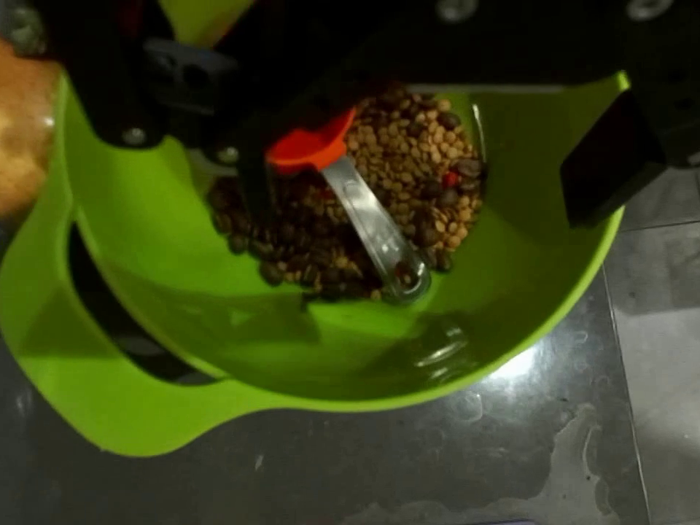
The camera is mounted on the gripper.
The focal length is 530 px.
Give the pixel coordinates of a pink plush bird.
I can't see the pink plush bird here.

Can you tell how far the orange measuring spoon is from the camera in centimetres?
29.3 centimeters

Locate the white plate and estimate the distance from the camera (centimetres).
No white plate in view, so I can't say.

